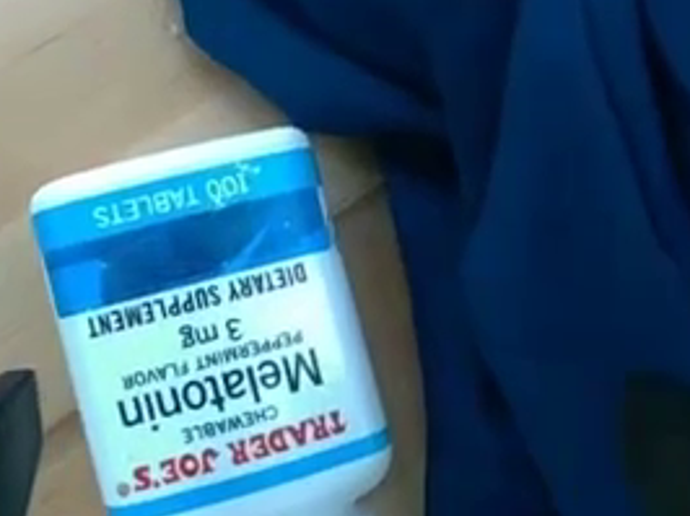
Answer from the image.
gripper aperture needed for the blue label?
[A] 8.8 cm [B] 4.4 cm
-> B
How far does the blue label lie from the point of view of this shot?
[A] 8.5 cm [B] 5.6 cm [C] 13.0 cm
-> C
